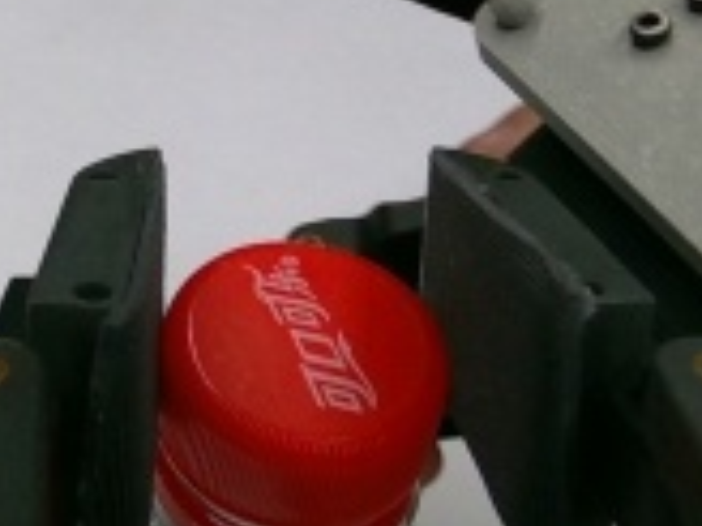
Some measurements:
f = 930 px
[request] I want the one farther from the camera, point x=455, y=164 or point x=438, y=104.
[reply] Point x=438, y=104.
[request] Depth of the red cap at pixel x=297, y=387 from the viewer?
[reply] Approx. 9.2 centimeters.
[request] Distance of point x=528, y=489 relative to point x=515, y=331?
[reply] Approx. 1.5 centimeters.
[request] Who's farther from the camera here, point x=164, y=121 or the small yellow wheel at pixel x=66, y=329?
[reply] I can't find the small yellow wheel in this picture.
